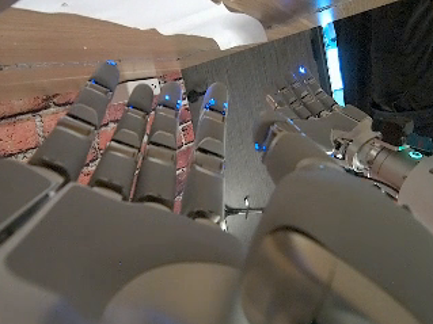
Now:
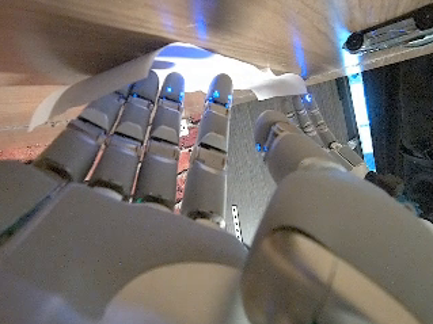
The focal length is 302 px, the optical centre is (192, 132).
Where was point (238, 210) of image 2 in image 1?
hidden
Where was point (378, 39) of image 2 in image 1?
out of view
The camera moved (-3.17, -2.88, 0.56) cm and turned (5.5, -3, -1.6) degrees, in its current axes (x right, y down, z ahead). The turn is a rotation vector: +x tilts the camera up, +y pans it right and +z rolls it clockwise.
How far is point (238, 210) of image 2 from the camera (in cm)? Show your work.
Same point in image 1: hidden, so can't triangulate
Estimated depth ≈ 219.3 cm
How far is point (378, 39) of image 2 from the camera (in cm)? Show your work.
Same point in image 1: out of view, so can't triangulate
Estimated depth ≈ 22.3 cm
